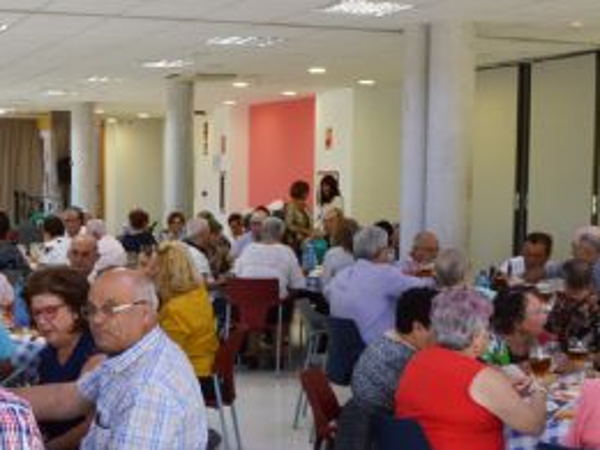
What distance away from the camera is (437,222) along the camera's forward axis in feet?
36.8

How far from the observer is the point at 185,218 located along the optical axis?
15.1 m

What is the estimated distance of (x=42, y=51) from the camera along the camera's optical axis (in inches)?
533

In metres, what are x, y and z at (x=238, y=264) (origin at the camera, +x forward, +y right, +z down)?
(9.79, -0.50, 0.32)

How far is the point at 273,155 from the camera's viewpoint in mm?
22923

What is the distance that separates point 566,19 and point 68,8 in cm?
438

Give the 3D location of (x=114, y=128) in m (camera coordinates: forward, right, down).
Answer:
(29.45, -4.56, -2.38)

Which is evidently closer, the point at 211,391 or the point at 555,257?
the point at 211,391

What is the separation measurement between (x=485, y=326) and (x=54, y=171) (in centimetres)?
2436

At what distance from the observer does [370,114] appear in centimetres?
1900

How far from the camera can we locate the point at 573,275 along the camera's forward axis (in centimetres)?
656

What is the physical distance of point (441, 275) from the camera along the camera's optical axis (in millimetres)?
7090

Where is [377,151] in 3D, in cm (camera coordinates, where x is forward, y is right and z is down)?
(1910, 120, -115)

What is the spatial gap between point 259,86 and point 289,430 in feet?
38.3

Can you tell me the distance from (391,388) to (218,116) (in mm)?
20387

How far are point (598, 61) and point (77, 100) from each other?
10555 mm

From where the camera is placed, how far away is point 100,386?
390 centimetres

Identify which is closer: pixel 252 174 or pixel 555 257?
pixel 555 257

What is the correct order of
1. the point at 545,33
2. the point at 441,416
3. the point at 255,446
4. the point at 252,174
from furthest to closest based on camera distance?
the point at 252,174 > the point at 545,33 > the point at 255,446 > the point at 441,416

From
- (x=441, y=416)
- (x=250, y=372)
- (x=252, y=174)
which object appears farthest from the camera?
(x=252, y=174)

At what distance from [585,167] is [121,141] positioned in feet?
55.0

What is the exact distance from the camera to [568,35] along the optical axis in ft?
40.3
